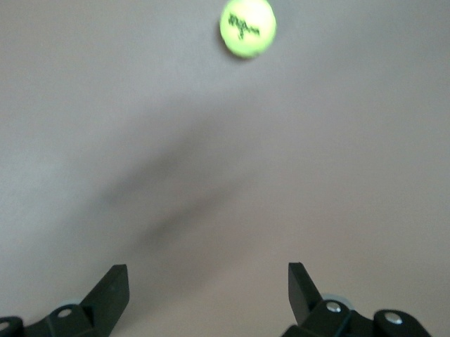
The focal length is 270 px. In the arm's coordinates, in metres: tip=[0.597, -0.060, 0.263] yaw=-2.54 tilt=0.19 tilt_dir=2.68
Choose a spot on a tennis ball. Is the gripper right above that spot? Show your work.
Tennis ball: at (247, 20)
Where the gripper would land: (201, 161)
Offset right in the picture ≈ 0.058 m
Offset up in the picture ≈ 0.181 m
Picture right, in the arm's axes = (cos(yaw), sin(yaw)) = (cos(-2.54), sin(-2.54)) = (-0.824, -0.566)
Picture up, in the arm's axes = (-sin(yaw), cos(yaw)) = (0.566, -0.824)
Move = offset right × picture right + offset up × picture up = 0.058 × (-0.824, -0.566) + 0.181 × (0.566, -0.824) = (0.055, -0.182) m
Goal = tip + move = (0.597, -0.060) + (0.055, -0.182) = (0.652, -0.242) m
Length of the move = √(0.055² + (-0.182)²) = 0.190 m
Lined up (within 0.02 m)? 0.190 ≥ 0.02, so no
